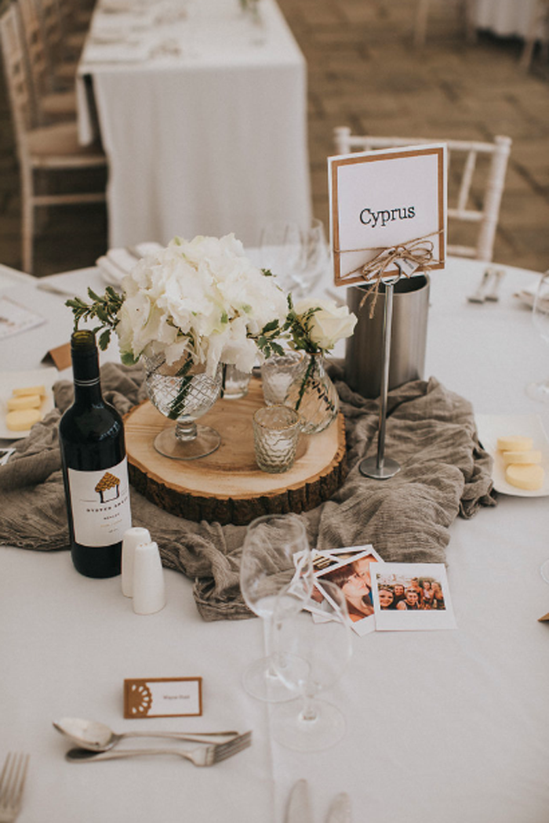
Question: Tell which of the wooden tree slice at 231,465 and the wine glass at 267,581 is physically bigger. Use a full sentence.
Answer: Of the wine glass at 267,581 and the wooden tree slice at 231,465, the bigger one in real life is the wooden tree slice.

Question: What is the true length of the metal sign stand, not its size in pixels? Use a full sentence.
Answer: Lengthwise, the metal sign stand comes in at around 0.3 meters.

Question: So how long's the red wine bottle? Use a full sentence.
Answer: Measured end to end, the red wine bottle is approximately 0.3 meters.

